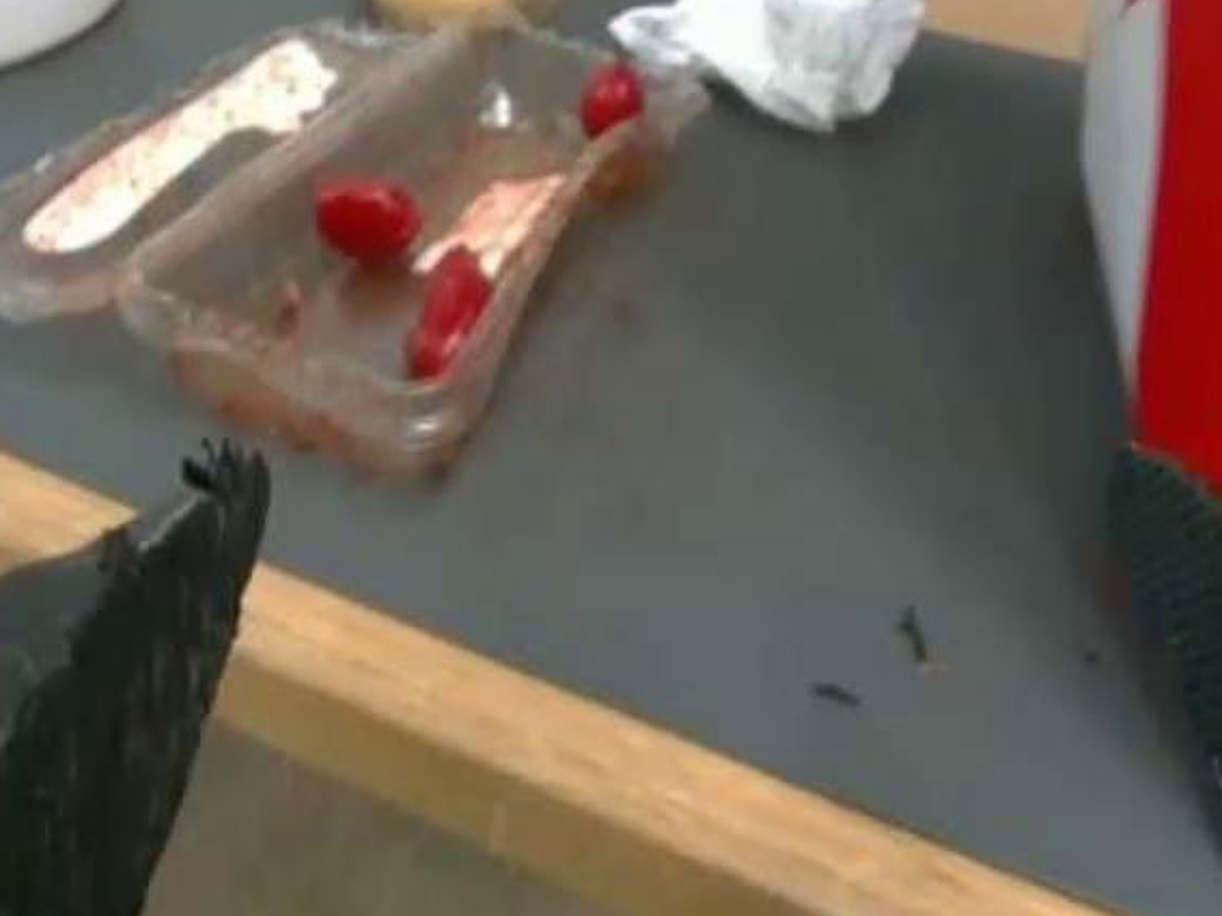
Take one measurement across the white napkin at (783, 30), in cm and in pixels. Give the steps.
Real size ≈ 13.7 cm
Edge pixels: (613, 33), (919, 29)
Apparent size = √((919 - 613)² + (33 - 29)²) = 306 px
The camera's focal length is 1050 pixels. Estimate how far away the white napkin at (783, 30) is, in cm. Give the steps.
Distance from the camera = focal length × real size / apparent size = 1050 × 13.7 / 306 = 47.0 cm
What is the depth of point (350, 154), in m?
0.35
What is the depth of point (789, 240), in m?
0.38
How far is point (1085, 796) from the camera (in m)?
0.23
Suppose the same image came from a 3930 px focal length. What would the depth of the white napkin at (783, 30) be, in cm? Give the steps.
Distance from the camera = focal length × real size / apparent size = 3930 × 13.7 / 306 = 176.0 cm
